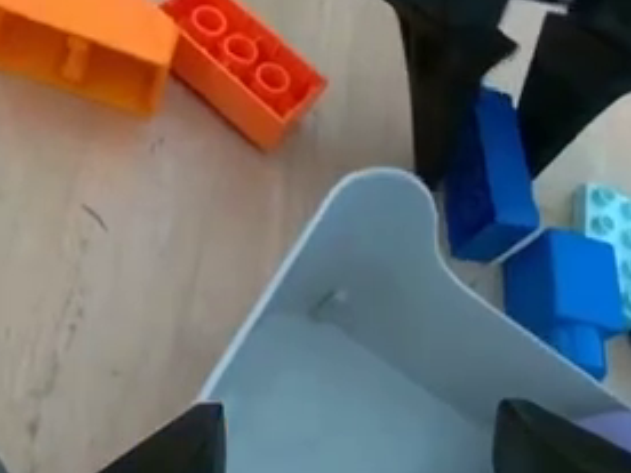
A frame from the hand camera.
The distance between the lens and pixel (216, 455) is 3 in.
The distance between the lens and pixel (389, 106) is 13 in.
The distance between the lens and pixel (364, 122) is 13 in.
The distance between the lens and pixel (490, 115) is 12 in.
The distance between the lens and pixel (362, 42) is 13 in.
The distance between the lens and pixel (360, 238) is 9 in.
